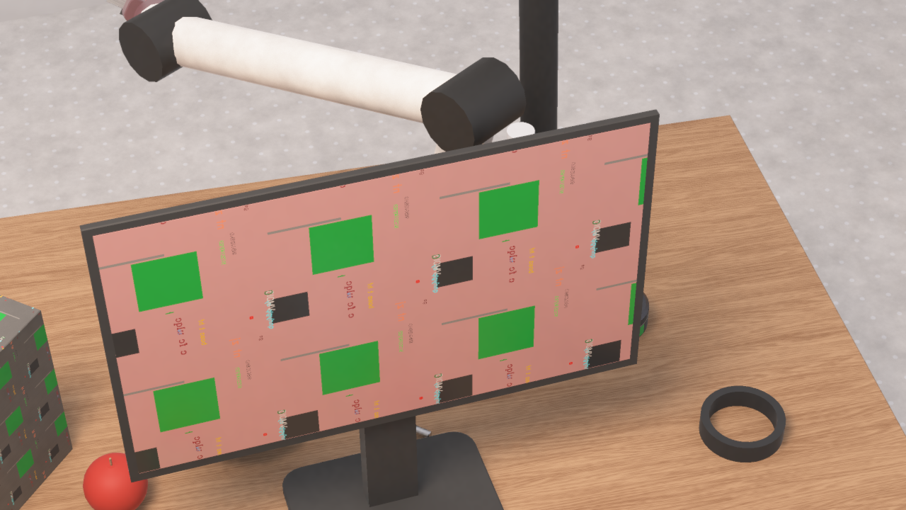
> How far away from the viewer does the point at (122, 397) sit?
Around 5.4 ft
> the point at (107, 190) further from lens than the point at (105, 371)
Yes
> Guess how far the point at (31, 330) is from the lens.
Around 5.9 ft
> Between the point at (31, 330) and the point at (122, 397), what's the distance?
Around 0.7 ft
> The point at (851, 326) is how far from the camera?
Around 10.7 ft
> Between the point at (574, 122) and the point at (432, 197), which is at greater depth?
The point at (574, 122)
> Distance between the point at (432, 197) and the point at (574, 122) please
Around 7.1 ft
